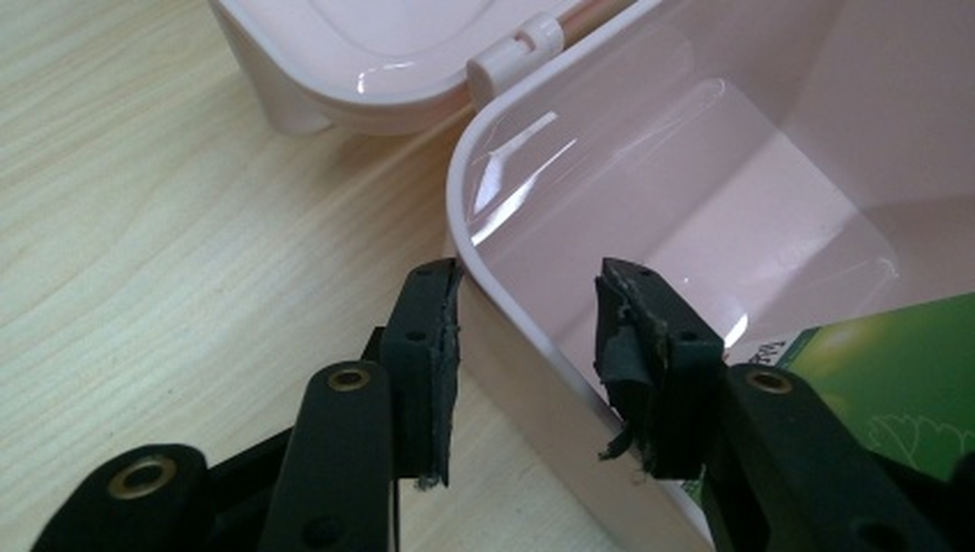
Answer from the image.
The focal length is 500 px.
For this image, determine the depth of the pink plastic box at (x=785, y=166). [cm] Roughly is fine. 26 cm
